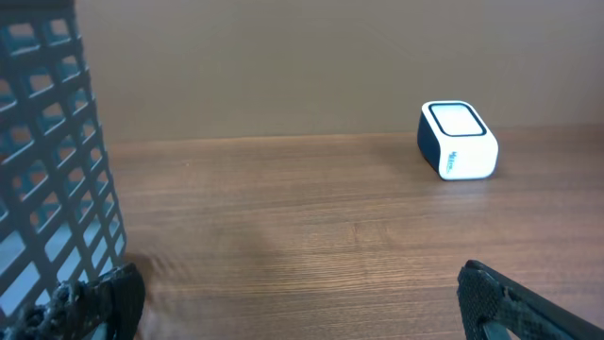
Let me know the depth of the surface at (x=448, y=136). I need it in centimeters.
45 centimeters

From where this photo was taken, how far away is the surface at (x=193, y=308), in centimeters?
28 centimeters

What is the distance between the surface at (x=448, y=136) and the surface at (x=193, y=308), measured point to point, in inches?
16 inches

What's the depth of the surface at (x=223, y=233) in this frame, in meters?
0.37 meters

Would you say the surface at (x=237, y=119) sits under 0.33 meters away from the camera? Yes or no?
No

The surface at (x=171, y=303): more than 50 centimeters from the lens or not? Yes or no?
No

